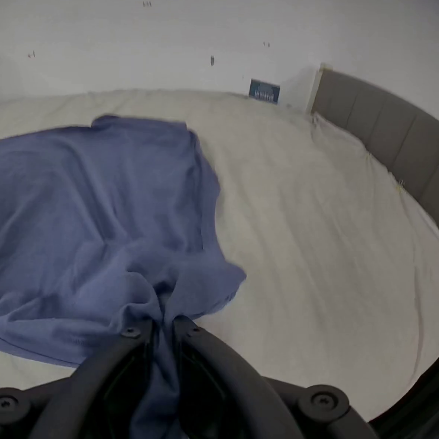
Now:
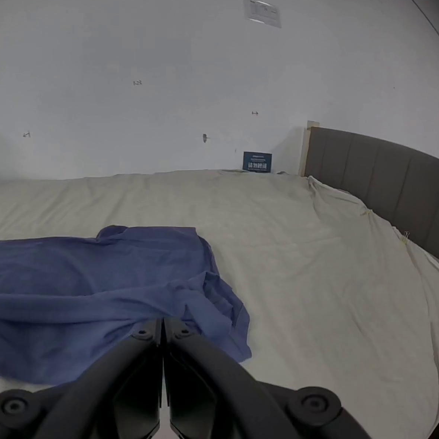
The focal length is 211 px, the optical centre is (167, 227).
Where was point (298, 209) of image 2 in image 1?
[295, 131]
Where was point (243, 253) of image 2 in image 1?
[229, 147]
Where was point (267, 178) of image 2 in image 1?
[272, 106]
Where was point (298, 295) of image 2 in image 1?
[277, 186]
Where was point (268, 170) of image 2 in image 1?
[275, 101]
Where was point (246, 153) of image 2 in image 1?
[253, 81]
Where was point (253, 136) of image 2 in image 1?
[263, 68]
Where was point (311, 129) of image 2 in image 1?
[323, 71]
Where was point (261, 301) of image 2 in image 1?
[239, 182]
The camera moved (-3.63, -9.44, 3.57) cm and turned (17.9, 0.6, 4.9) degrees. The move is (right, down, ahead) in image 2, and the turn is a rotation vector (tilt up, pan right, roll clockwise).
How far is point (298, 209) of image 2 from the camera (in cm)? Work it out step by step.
In image 1: (295, 131)
Lens distortion: too large to triangulate
Depth ≈ 58.8 cm
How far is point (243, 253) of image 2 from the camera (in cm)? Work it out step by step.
In image 1: (229, 147)
Lens distortion: too large to triangulate
Depth ≈ 40.1 cm
